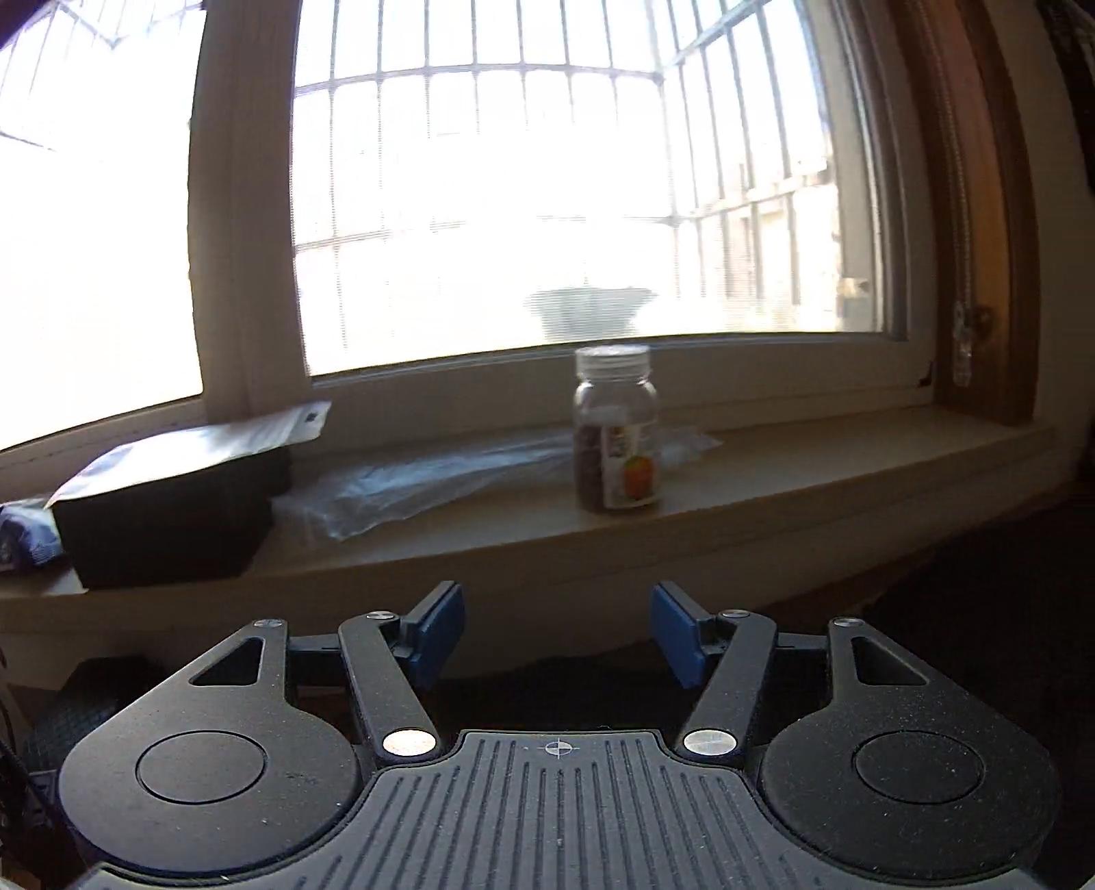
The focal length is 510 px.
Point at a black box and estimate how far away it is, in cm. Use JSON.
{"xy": [172, 528], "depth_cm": 20.8}
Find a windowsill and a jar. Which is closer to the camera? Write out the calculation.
Windowsill: pixel (788, 480), depth ~ 29.6 cm
Jar: pixel (616, 432), depth ~ 26.5 cm
Depths: 26.5 < 29.6
Closer: jar
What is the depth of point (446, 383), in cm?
35.0
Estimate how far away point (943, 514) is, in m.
0.374
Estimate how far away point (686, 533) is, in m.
0.275
